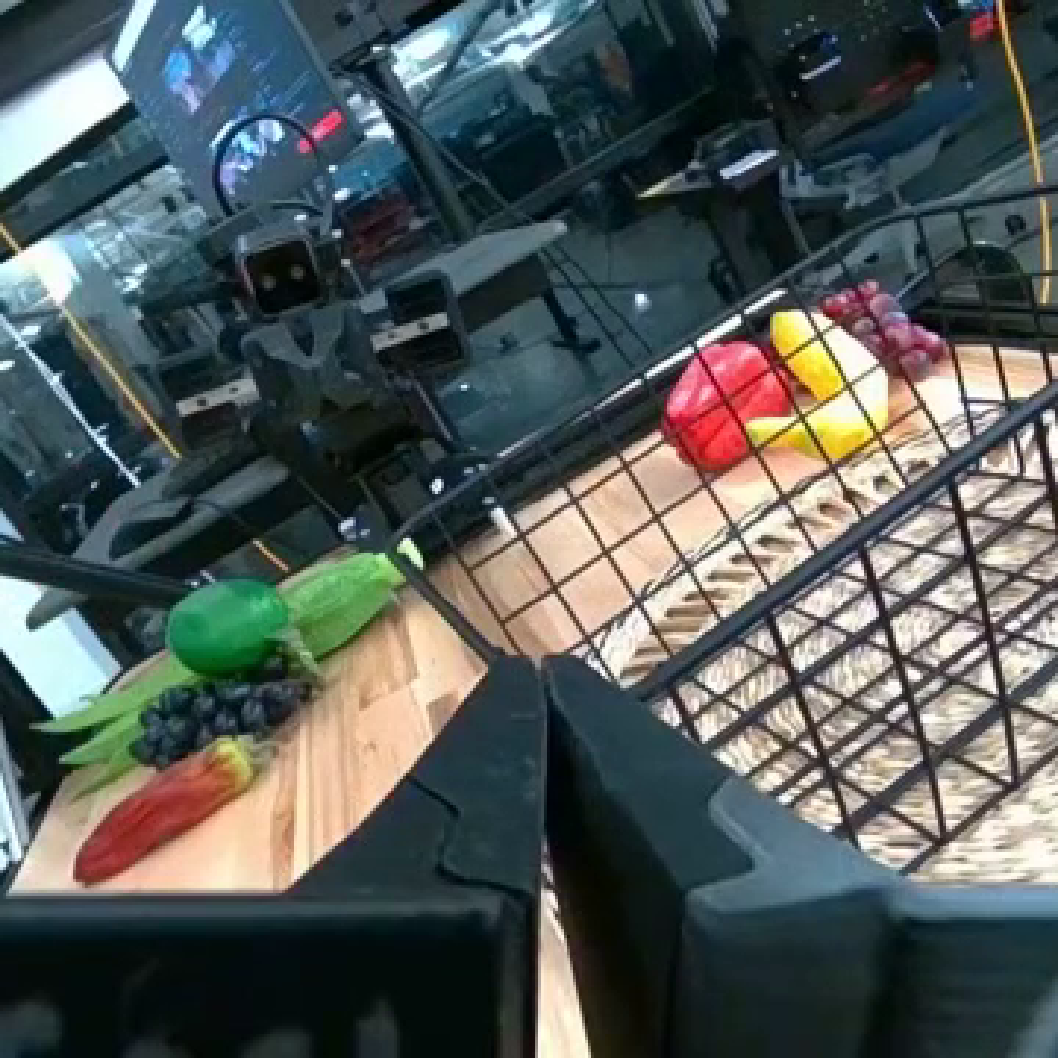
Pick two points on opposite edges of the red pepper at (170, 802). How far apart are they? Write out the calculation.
Real size ≈ 13.0 cm
Endpoints: (74, 865), (254, 749)
Apparent size = sqrt((254 - 74)^2 + (865 - 749)^2) = 214 px
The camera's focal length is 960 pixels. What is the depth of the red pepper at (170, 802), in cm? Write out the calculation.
Distance = focal length * real size / apparent size = 960 * 13.0 / 214 = 58.3 cm
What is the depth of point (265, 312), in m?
0.601
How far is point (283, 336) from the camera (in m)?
0.574
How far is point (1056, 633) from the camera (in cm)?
34.0
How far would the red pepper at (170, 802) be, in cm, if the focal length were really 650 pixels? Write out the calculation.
Distance = focal length * real size / apparent size = 650 * 13.0 / 214 = 39.5 cm
